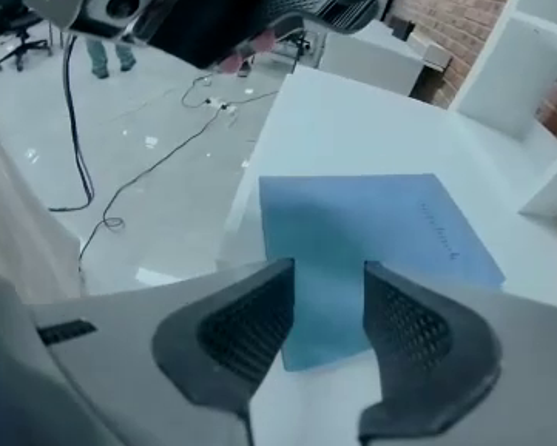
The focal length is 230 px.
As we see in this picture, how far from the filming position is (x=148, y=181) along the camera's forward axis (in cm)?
113.4

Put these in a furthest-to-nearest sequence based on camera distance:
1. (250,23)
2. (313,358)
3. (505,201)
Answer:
1. (505,201)
2. (313,358)
3. (250,23)

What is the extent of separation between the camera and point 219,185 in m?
1.18

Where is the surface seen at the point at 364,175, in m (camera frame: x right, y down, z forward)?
(0.096, -0.051, 0.246)

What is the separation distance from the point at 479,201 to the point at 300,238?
255 mm

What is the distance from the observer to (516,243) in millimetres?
212

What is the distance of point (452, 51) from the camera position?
66.6cm

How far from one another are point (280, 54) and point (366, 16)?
2.76 m

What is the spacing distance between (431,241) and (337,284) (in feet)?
0.33

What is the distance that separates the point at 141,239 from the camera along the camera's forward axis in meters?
0.98

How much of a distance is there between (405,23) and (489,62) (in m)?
1.09

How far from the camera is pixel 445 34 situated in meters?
0.70

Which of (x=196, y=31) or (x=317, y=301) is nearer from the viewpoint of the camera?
(x=196, y=31)

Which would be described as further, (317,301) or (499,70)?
(499,70)

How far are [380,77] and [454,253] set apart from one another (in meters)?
1.00

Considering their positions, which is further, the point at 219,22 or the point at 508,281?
the point at 508,281

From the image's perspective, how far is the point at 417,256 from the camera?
18.1cm

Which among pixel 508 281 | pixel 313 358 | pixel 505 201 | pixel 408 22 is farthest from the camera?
pixel 408 22

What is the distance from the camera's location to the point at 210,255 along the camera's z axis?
0.99 meters

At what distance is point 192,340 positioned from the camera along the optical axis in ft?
0.22

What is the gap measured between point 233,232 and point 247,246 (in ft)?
0.06

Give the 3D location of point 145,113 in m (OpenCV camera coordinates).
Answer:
(-0.929, -0.668, 1.411)

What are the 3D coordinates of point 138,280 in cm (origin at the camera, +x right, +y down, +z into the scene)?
(-53.3, 23.6, 89.4)
